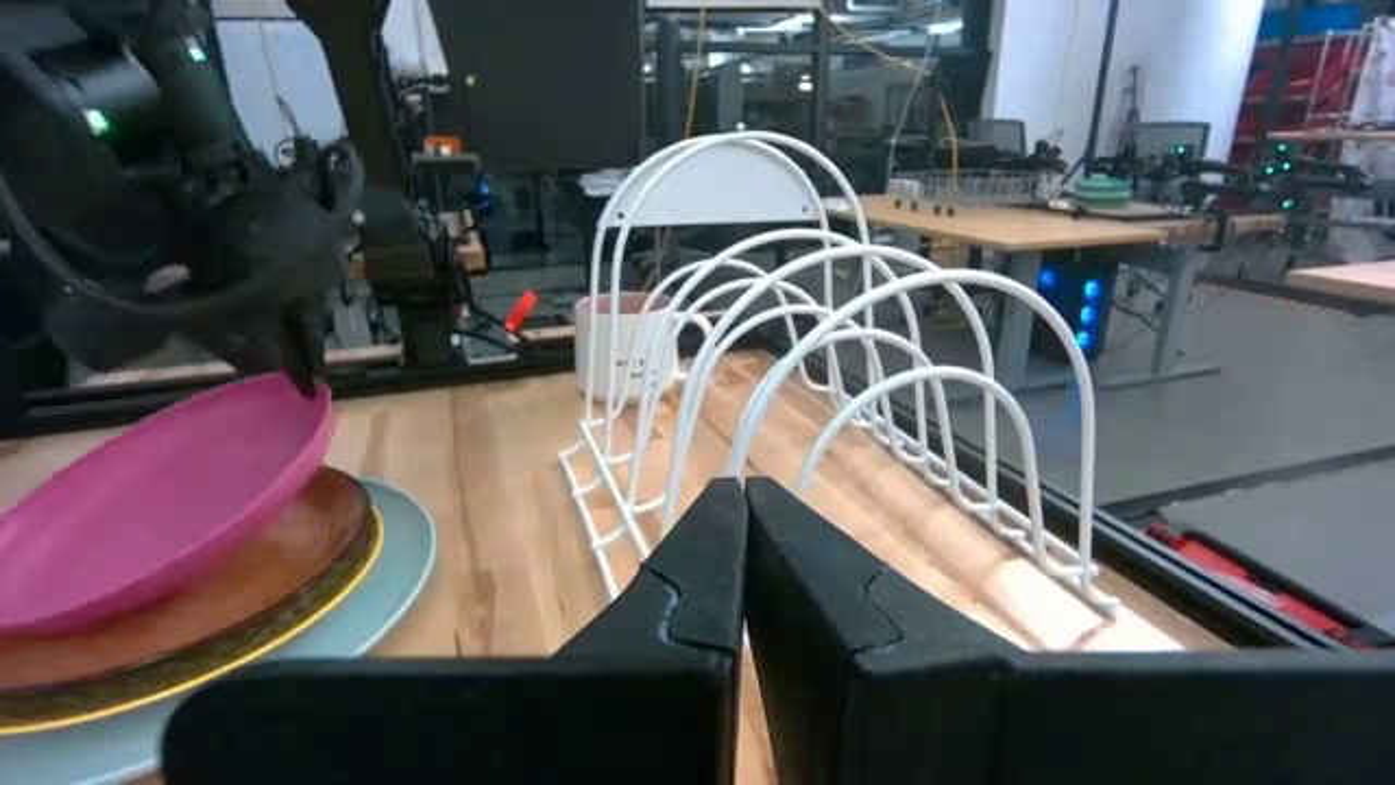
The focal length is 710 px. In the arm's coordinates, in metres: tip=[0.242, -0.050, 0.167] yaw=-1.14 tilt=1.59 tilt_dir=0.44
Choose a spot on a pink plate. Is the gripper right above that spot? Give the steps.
Pink plate: at (151, 513)
Spot straight below the gripper: below the picture
Error right in the picture ≈ -0.330 m
Error up in the picture ≈ 0.265 m
Picture right, in the arm's axes = (cos(yaw), sin(yaw)) = (cos(-1.14), sin(-1.14)) = (0.418, -0.909)
Picture up, in the arm's axes = (-sin(yaw), cos(yaw)) = (0.909, 0.418)
Move = error right × picture right + error up × picture up = -0.330 × (0.418, -0.909) + 0.265 × (0.909, 0.418) = (0.103, 0.411) m
Target = tip + move = (0.242, -0.050) + (0.103, 0.411) = (0.345, 0.361) m
Length of the move = √(0.103² + 0.411²) = 0.424 m
Lined up (within 0.02 m)? 0.424 ≥ 0.02, so no
